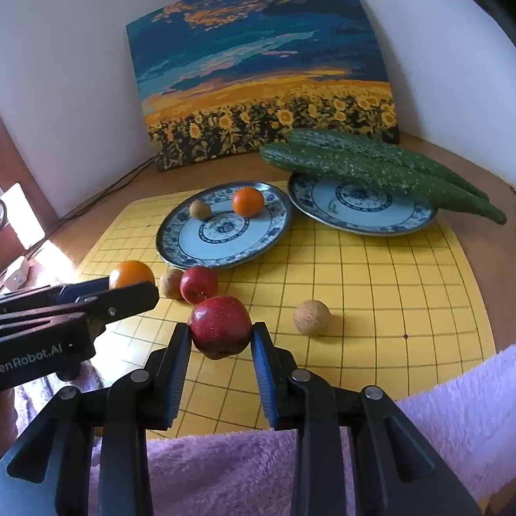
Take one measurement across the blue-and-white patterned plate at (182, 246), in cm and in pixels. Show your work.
True size ≈ 14.7 cm
Edges: (156, 248), (291, 203)
Apparent size = √((291 - 156)² + (248 - 203)²) = 142 px
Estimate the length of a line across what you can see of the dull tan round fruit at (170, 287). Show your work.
True size ≈ 2.7 cm
Edges: (170, 268), (171, 299)
Apparent size = √((171 - 170)² + (299 - 268)²) = 31 px
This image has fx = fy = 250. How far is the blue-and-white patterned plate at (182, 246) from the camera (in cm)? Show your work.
Distance from the camera = focal length × true size / apparent size = 250 × 14.7 / 142 = 25.9 cm
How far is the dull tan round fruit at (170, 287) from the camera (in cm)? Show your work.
Distance from the camera = focal length × true size / apparent size = 250 × 2.7 / 31 = 21.8 cm
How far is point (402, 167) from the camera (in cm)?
17.6
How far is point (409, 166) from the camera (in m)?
0.183
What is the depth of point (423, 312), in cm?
13.3
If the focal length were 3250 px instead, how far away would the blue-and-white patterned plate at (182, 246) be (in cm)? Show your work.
Distance from the camera = focal length × true size / apparent size = 3250 × 14.7 / 142 = 336.4 cm
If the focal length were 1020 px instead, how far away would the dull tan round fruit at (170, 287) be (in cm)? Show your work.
Distance from the camera = focal length × true size / apparent size = 1020 × 2.7 / 31 = 88.8 cm
